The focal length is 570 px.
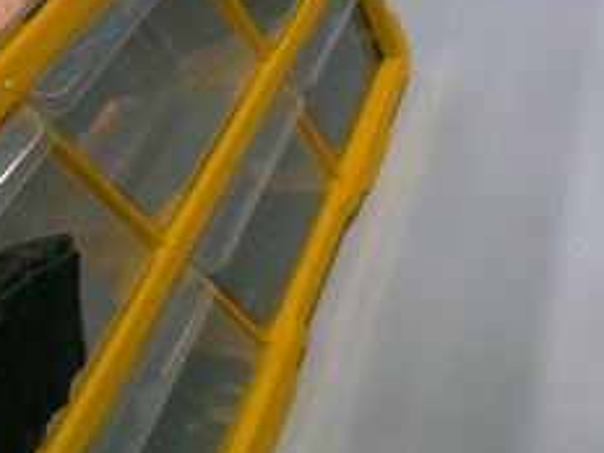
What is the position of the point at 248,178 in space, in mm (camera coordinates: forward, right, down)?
(278, -26, -23)

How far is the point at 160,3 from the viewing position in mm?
242

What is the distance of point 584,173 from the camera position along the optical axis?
31.6 centimetres

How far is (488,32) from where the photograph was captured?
429mm

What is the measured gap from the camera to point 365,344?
0.31 m

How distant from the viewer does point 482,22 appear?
1.446 ft

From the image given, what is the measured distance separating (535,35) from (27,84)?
0.35 metres

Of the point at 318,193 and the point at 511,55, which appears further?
the point at 511,55

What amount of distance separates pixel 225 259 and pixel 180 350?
47mm

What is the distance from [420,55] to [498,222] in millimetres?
183

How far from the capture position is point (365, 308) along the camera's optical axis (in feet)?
1.06

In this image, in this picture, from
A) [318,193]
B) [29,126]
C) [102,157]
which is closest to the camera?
[29,126]

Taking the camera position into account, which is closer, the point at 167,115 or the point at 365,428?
the point at 167,115

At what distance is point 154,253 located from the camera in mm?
240

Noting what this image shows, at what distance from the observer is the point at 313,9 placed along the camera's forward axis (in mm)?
332

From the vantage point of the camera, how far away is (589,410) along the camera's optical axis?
0.791 ft

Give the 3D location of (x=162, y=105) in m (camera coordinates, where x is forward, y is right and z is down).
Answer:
(0.245, -0.060, -0.052)

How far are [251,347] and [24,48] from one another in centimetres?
17.4

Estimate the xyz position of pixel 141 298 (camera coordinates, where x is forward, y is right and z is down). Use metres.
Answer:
(0.230, -0.065, 0.029)

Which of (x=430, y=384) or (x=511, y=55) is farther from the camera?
(x=511, y=55)

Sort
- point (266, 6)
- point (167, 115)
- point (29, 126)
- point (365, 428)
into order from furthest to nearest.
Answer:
point (266, 6), point (365, 428), point (167, 115), point (29, 126)

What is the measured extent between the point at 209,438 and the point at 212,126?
0.489 ft

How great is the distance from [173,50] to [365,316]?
17.3cm
